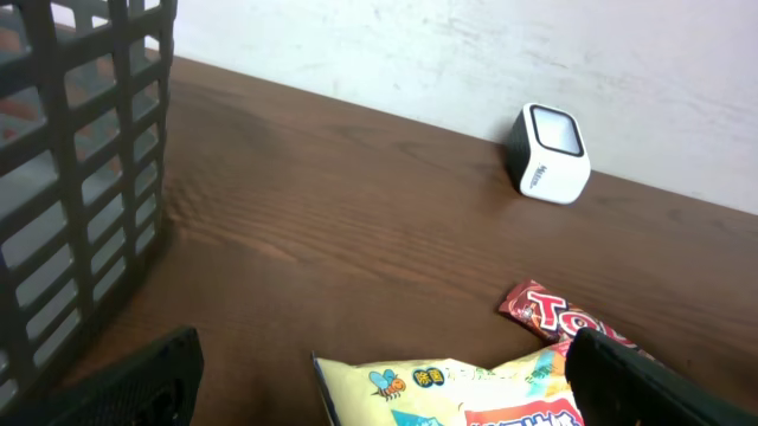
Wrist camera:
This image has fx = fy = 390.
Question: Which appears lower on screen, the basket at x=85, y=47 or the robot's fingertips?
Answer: the robot's fingertips

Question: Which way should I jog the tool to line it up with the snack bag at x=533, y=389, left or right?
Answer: right

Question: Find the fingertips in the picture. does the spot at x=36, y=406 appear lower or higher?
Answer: lower

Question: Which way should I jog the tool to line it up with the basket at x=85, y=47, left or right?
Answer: left

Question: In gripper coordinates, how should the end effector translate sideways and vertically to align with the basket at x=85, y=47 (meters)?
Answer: 0.097 left, then 0.066 up

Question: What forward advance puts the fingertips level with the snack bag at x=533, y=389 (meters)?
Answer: 0.090

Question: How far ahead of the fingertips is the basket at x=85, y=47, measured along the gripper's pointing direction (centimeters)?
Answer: 6.6

